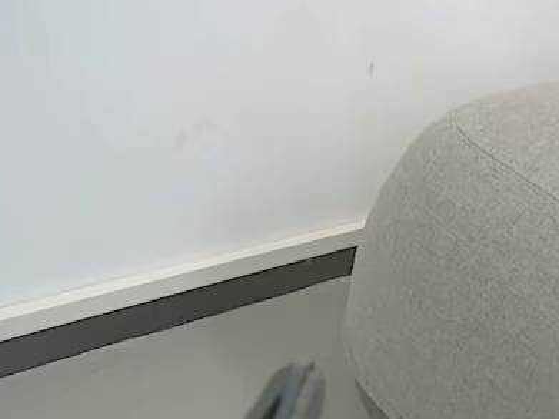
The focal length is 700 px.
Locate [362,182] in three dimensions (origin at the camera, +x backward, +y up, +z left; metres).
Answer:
(-0.800, 0.031, -0.094)

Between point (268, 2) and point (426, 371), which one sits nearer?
point (426, 371)

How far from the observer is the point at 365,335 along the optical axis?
20.72 inches

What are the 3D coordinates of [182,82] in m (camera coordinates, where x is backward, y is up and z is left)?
(-0.633, 0.102, 0.075)

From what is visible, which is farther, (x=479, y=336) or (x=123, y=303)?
(x=123, y=303)

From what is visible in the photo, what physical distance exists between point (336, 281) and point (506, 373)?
0.450 metres

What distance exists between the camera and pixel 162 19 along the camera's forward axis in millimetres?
600

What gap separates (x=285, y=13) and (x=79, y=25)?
0.170 m

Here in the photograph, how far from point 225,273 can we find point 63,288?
15.3 cm

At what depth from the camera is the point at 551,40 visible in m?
0.841

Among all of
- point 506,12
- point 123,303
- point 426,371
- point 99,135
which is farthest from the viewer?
point 506,12

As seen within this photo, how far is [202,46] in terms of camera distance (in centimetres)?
62.7

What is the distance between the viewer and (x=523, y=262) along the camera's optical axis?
393mm

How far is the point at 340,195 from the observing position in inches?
31.17

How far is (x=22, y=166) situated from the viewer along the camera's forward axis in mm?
602

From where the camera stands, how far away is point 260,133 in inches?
27.47

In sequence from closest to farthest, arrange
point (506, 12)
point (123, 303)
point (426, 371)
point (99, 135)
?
point (426, 371) < point (99, 135) < point (123, 303) < point (506, 12)

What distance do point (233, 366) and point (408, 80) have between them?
34.9 centimetres

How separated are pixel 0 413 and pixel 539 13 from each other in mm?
694

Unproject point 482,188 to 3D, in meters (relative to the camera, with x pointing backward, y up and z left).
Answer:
(-0.429, 0.015, -0.126)

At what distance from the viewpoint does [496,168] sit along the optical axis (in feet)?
1.407

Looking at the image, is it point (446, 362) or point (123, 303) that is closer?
point (446, 362)

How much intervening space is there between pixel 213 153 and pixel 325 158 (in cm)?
12.8
